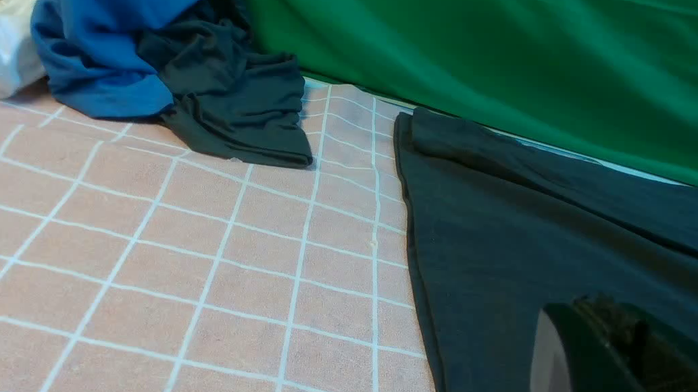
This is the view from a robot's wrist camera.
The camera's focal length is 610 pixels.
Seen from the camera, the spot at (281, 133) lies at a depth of 50.2 centimetres.
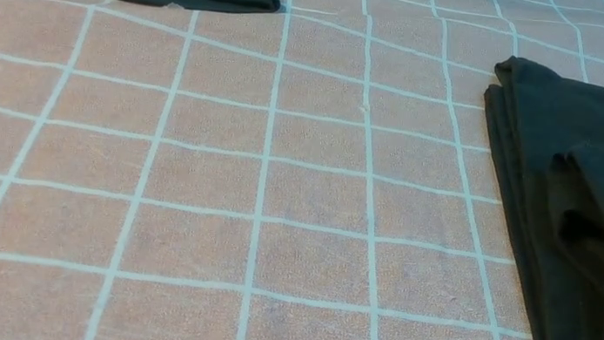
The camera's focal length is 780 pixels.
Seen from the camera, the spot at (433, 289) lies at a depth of 30.7 centimetres.
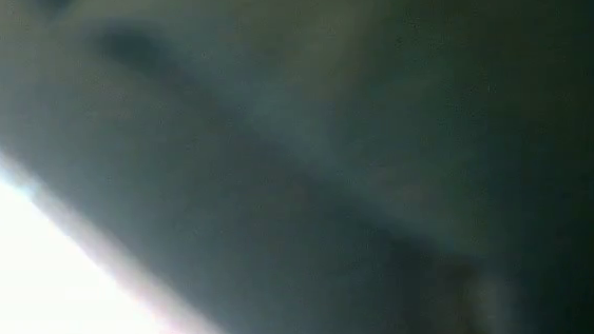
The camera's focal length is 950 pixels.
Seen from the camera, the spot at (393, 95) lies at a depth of 13.2 centimetres.
